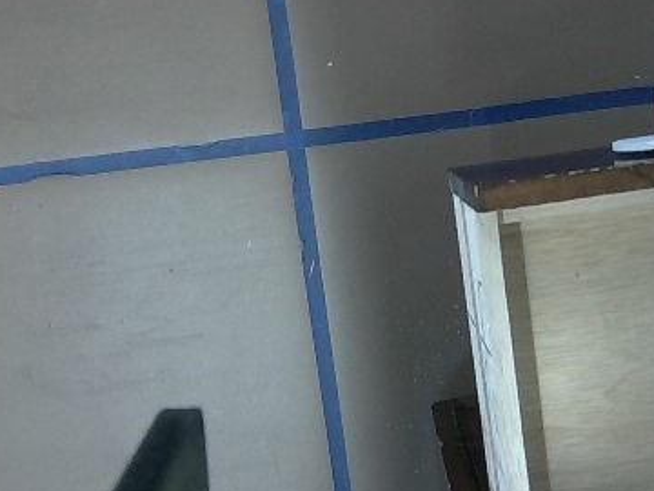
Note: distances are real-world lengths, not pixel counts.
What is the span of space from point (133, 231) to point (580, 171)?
27.8 centimetres

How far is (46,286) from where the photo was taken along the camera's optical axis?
1.612 feet

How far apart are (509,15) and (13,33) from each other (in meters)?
0.264

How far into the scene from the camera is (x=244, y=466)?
0.515 meters

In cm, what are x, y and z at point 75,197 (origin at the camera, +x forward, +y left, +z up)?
(47.9, 13.7, 2.7)

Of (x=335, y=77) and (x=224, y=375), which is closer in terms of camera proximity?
(x=335, y=77)

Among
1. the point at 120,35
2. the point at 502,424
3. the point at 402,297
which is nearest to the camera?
the point at 502,424

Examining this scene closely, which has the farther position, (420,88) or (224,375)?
(224,375)

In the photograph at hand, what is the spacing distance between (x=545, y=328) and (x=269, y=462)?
220mm

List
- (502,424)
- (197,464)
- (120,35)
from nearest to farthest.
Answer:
(197,464), (502,424), (120,35)

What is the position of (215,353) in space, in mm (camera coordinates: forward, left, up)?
(499, 64, -62)

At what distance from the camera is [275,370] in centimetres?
50.1

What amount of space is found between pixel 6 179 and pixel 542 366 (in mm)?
303

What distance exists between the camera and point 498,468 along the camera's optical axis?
1.270 ft

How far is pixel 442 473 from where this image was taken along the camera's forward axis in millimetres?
515

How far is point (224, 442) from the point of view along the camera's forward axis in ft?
1.679

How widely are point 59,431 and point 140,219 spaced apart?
0.136 metres

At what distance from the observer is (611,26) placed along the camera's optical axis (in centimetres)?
45.0

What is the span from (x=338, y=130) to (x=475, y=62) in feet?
0.273

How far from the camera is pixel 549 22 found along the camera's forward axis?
451 mm

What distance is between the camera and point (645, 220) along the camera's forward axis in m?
0.353

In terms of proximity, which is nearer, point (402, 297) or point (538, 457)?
point (538, 457)

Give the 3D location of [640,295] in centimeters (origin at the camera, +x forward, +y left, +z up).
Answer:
(35.7, -13.5, -2.2)
